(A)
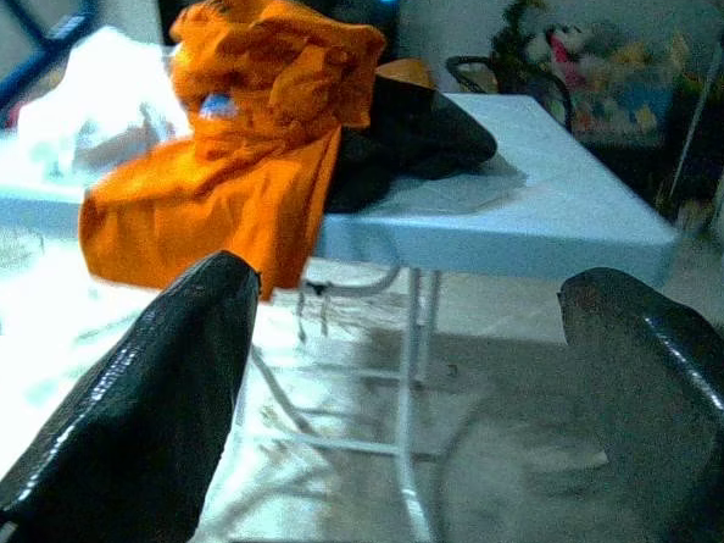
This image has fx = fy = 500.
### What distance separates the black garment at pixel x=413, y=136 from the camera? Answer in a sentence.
The z-distance from the camera to the black garment at pixel x=413, y=136 is 460mm.

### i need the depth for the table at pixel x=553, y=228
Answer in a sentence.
Looking through the camera, the table at pixel x=553, y=228 is about 370mm away.

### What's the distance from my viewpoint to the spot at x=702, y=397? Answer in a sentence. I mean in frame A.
The camera sees the spot at x=702, y=397 at a depth of 61mm.

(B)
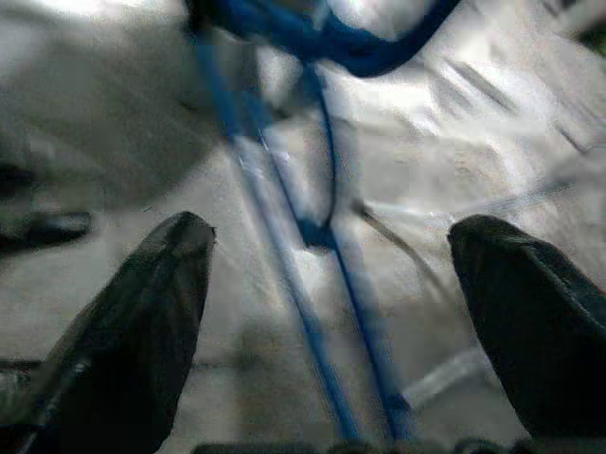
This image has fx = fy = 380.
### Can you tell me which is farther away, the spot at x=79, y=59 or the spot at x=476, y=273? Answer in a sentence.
Of the pair the spot at x=79, y=59 and the spot at x=476, y=273, the one farther out is the spot at x=79, y=59.

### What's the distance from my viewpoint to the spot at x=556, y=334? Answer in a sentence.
The spot at x=556, y=334 lies at roughly 65mm from the camera.

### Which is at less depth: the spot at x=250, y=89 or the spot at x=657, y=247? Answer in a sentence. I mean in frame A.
Comparing the spot at x=250, y=89 with the spot at x=657, y=247, the nearer to the camera is the spot at x=657, y=247.

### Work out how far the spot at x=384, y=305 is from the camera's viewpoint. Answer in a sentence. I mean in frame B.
The distance from the camera to the spot at x=384, y=305 is 914mm.

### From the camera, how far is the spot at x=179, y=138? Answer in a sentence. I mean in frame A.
The distance from the camera to the spot at x=179, y=138 comes out to 456mm.

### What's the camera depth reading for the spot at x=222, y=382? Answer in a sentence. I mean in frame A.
The spot at x=222, y=382 sits 80mm from the camera.

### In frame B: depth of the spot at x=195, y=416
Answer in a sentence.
The picture puts the spot at x=195, y=416 at a depth of 710mm.

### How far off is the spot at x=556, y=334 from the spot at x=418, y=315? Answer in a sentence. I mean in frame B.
The 3D distance between the spot at x=418, y=315 and the spot at x=556, y=334 comes to 930mm.

